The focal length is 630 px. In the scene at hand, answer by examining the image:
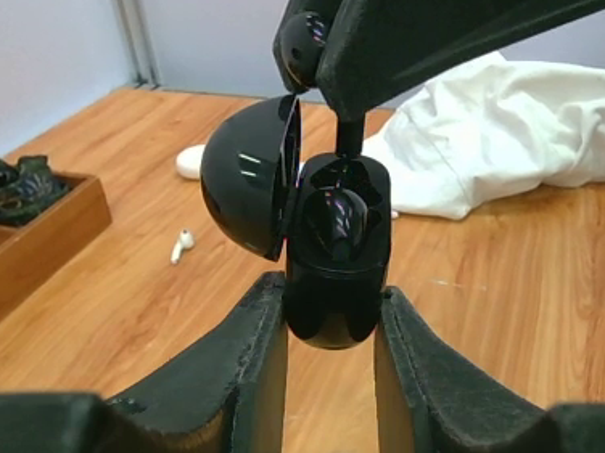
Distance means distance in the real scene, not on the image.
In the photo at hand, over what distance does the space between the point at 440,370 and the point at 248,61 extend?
845mm

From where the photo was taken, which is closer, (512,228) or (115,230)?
(512,228)

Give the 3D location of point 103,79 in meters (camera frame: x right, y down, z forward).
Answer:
(-0.282, -0.210, 0.905)

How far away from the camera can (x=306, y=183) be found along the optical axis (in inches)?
4.96

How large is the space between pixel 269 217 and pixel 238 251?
41.5 centimetres

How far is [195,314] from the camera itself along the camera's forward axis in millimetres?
462

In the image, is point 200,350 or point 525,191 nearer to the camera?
point 200,350

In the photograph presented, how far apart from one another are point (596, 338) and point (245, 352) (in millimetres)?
362

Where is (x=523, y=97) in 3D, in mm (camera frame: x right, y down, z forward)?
(195, -114, 541)

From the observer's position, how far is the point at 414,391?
82mm

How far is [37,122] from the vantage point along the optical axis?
815 mm

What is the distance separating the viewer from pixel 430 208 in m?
0.524

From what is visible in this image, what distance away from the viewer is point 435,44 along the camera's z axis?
0.126 meters

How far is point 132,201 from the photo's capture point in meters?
0.611

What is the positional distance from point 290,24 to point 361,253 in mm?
51

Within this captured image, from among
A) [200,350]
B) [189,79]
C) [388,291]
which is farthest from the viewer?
[189,79]

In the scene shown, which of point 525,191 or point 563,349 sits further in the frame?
point 525,191

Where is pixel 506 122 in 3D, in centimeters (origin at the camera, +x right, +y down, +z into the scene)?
(17.8, -9.1, 53.9)

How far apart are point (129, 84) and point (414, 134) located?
1.724ft

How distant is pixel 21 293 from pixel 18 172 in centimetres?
10.5

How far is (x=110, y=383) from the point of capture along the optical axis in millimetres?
414

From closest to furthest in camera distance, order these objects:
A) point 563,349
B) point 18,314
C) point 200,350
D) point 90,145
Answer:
point 200,350 < point 563,349 < point 18,314 < point 90,145

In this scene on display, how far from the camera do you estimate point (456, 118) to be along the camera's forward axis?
1.872 ft
